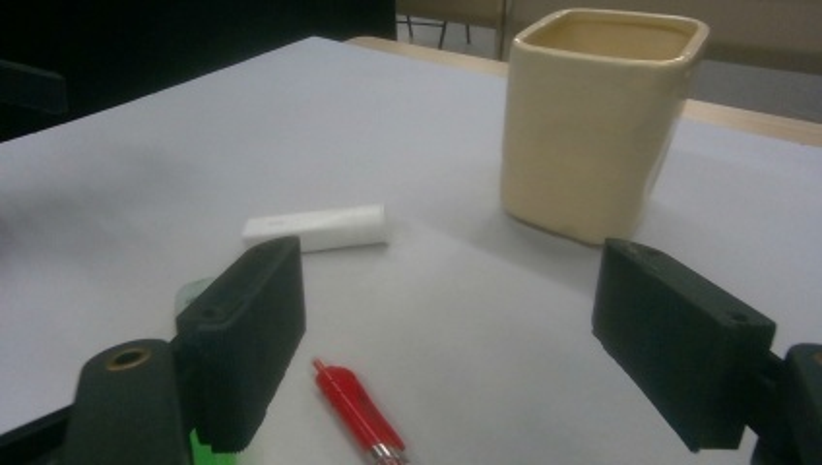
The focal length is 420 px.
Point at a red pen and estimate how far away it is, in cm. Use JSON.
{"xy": [380, 444], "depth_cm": 16.5}
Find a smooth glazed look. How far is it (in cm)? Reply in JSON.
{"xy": [603, 62], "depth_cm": 18.9}
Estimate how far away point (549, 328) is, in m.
0.211
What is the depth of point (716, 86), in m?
1.928
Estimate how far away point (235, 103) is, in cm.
45.4
